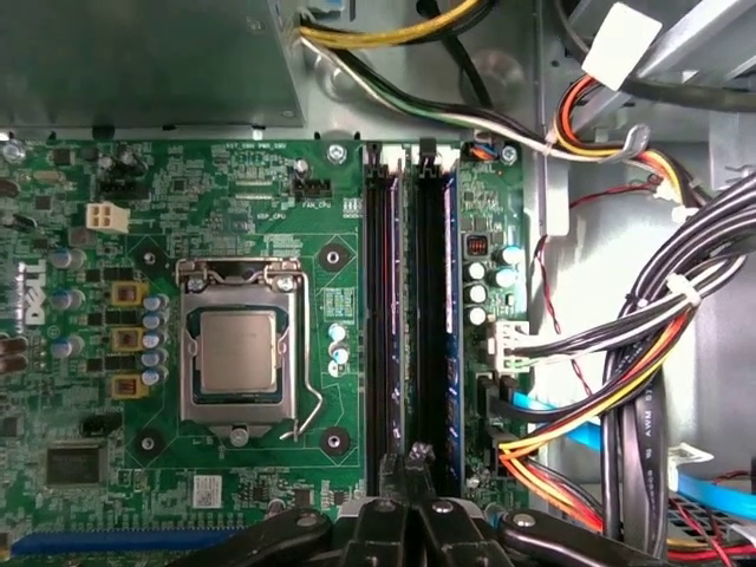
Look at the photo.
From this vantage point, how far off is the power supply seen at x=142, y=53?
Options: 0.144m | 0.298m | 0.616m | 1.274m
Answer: 0.144m
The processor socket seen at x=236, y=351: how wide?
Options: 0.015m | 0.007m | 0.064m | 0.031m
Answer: 0.031m
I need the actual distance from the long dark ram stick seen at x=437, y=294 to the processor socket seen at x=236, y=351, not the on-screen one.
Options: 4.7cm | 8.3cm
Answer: 8.3cm
